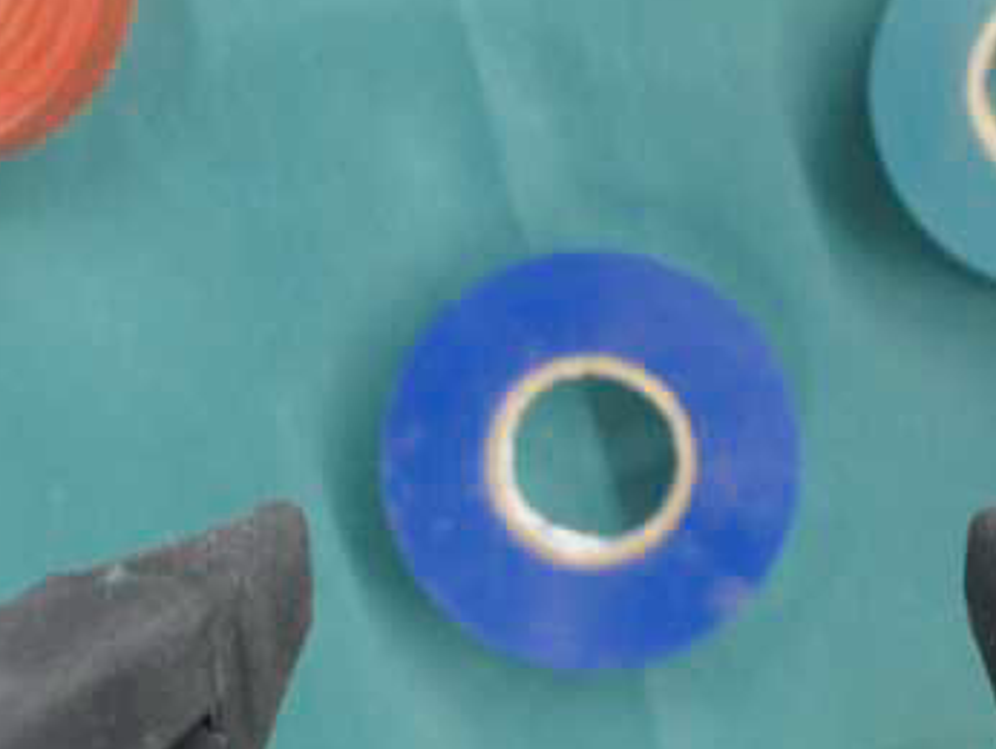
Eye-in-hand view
**Tell me the width of the blue tape roll at pixel x=571, y=600 in the real world. No need to be exact.**
about 0.07 metres

**Depth to the blue tape roll at pixel x=571, y=600, please. No need to be exact.**
about 0.33 metres

